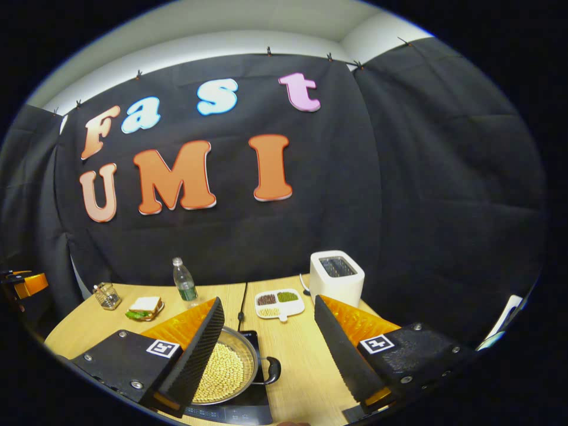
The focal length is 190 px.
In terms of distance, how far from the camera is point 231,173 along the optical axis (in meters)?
0.72

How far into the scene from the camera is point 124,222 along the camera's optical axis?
63.1 cm

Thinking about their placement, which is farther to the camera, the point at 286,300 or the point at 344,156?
the point at 344,156

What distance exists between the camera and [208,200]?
2.321 feet

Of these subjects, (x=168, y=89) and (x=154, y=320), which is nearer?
(x=154, y=320)

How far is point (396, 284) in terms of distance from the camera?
76.6 cm

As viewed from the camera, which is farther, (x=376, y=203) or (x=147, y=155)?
(x=376, y=203)

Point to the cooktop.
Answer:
(234, 411)

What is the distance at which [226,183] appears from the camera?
717 millimetres

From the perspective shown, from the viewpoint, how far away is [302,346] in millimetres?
357

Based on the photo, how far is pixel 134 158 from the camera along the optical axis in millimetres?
604

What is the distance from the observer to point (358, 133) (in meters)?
0.81

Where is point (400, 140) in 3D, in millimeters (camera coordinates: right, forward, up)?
(550, 698, 381)

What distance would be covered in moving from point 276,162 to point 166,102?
0.62m

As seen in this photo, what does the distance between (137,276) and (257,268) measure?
61.6 cm

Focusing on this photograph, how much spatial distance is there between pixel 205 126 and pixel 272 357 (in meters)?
0.92

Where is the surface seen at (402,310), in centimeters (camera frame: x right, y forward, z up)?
(61.6, 68.8, -54.2)

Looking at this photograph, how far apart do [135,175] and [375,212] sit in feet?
3.76
